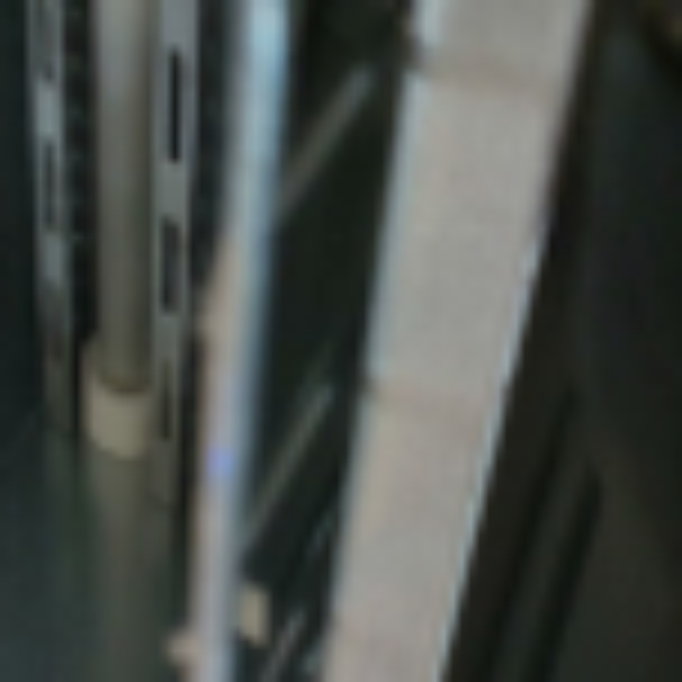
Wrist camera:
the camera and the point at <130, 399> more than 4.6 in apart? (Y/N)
Y
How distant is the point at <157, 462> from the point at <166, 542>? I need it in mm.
12 mm
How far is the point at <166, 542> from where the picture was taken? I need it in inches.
8.3 in
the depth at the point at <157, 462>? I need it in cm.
21.5 cm
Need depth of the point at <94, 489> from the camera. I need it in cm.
21.6 cm
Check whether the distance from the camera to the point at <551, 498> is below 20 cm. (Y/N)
N
